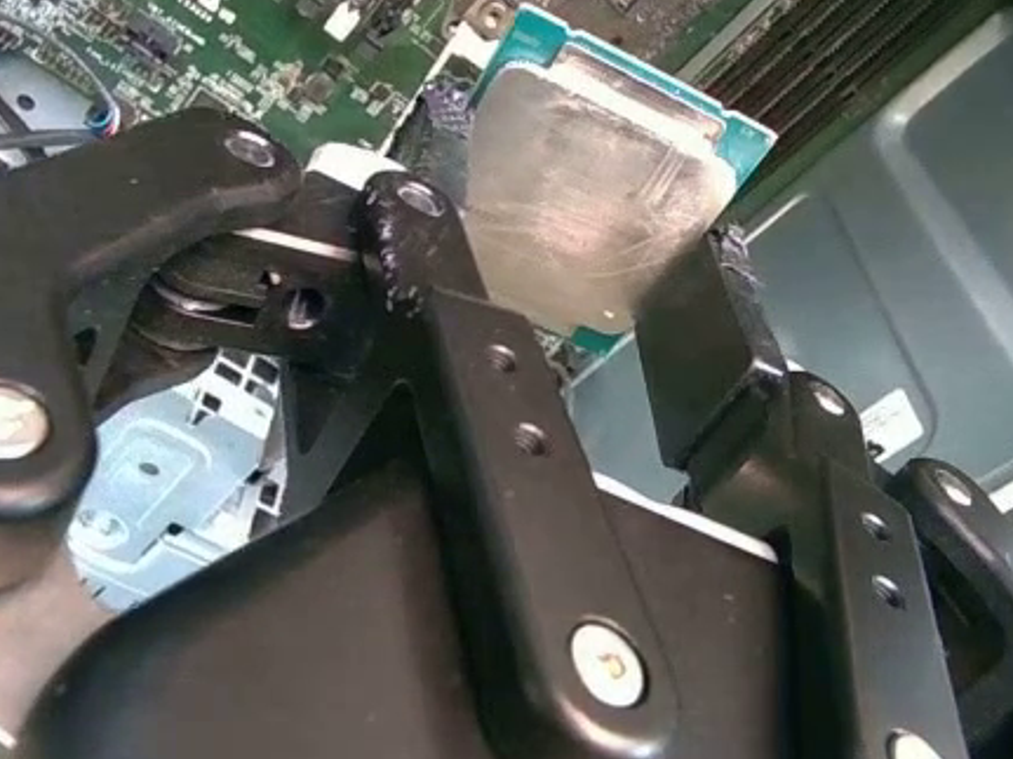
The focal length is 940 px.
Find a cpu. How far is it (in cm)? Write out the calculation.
Location: (586, 186)
Edge pixels: (471, 127), (686, 244)
Span in pixels = √((686 − 471)² + (244 − 127)²) = 245 px
Actual span ≈ 3.9 cm
Distance from the camera = focal length × actual span / span in pixels = 940 × 3.9 / 245 = 15.0 cm
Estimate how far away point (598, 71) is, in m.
0.14
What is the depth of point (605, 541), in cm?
7.2
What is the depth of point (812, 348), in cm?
26.4
